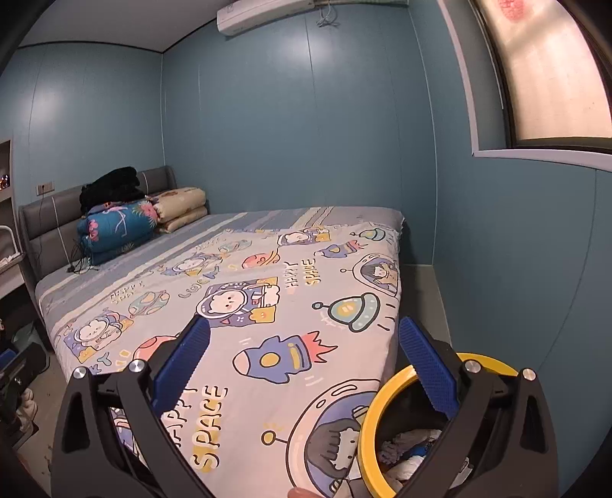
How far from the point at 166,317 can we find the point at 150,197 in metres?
1.444

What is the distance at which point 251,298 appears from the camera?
67.8 cm

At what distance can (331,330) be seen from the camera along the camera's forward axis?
50.8cm

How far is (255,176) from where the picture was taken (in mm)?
1963

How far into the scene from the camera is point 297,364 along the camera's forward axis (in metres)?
0.421

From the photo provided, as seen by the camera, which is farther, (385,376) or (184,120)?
(184,120)

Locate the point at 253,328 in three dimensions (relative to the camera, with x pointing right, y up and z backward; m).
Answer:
(-0.129, -0.195, -0.549)

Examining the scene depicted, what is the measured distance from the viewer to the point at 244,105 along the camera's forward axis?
1.749 metres

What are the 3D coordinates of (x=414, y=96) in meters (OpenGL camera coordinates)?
(0.781, 1.096, -1.296)

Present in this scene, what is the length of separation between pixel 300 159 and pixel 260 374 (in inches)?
66.00

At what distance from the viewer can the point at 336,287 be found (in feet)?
2.220

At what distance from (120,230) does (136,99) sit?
169.8cm

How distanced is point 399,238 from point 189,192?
1.845 meters

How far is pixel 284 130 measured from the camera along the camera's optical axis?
1729 mm

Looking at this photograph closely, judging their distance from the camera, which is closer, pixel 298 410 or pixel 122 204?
pixel 298 410

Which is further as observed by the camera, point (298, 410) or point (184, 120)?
point (184, 120)

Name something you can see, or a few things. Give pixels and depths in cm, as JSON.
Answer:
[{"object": "wall", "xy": [475, 268], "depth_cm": 75.0}, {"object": "bin", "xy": [386, 387], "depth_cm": 27.1}]

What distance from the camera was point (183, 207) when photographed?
1.855 meters
